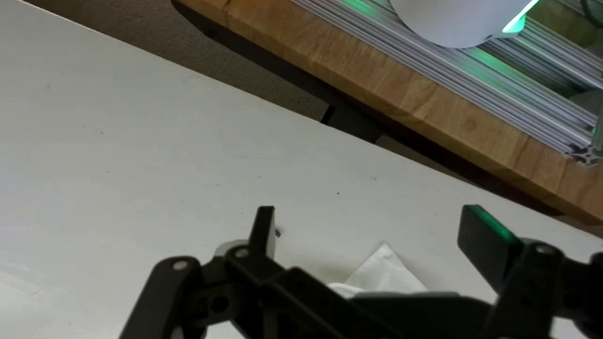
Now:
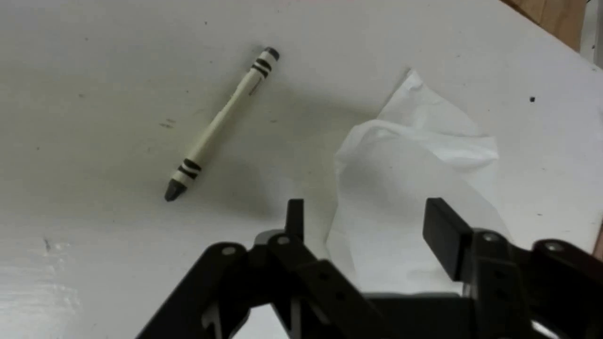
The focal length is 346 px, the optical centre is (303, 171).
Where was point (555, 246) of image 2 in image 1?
on the gripper
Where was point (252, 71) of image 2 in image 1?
hidden
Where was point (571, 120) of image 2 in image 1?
hidden
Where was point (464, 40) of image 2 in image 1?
[438, 218]
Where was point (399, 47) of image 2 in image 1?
[376, 223]
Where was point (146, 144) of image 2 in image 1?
hidden
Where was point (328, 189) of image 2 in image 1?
hidden
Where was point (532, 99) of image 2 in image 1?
hidden
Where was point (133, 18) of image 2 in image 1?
[206, 208]
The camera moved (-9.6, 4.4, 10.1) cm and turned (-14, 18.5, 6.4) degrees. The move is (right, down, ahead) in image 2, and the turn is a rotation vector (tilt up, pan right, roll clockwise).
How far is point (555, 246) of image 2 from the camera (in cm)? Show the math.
Same point in image 1: it moves with the camera, so can't triangulate
Depth by eye ≈ 11.5 cm
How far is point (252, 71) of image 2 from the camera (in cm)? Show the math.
Same point in image 1: hidden, so can't triangulate
Depth by eye ≈ 17.0 cm
